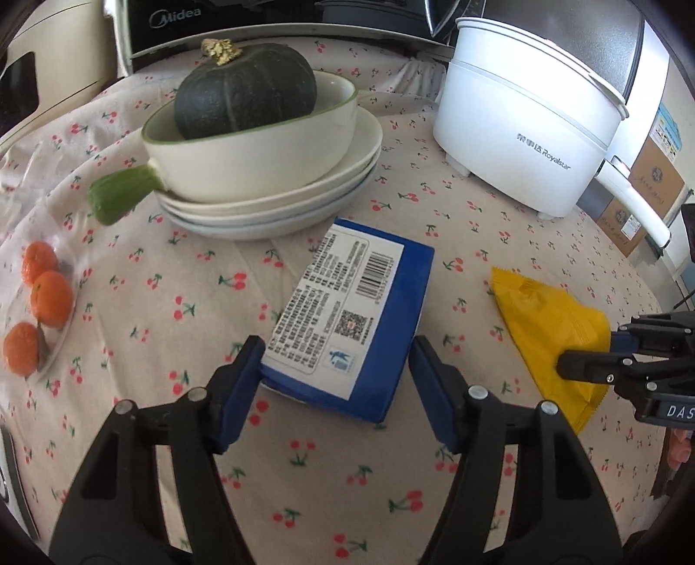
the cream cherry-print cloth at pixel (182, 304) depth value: 133 mm
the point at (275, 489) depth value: 86 mm
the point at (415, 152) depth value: 266 mm
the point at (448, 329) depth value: 139 mm
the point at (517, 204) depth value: 239 mm
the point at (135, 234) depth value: 155 mm
